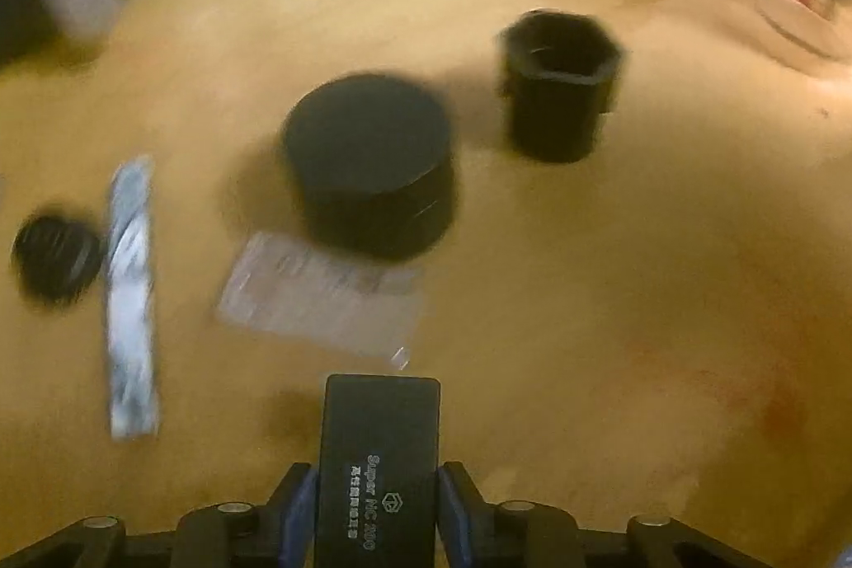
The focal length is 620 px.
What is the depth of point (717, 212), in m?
0.210
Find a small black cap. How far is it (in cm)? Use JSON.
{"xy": [58, 256], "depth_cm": 21.8}
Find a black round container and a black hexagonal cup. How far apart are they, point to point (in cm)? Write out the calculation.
Black round container: at (368, 161), depth ≈ 18.5 cm
Black hexagonal cup: at (557, 79), depth ≈ 18.5 cm
Difference across the image ≈ 7.0 cm
Depth difference = 18.5 - 18.5 = 0.0 cm
Distance = √(difference across the image² + depth difference²) = √(7.0² + 0.0²) = 7.0 cm
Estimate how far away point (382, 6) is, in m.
0.284
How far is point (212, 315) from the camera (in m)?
0.217
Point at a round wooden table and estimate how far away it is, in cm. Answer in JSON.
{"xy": [673, 285], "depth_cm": 20.0}
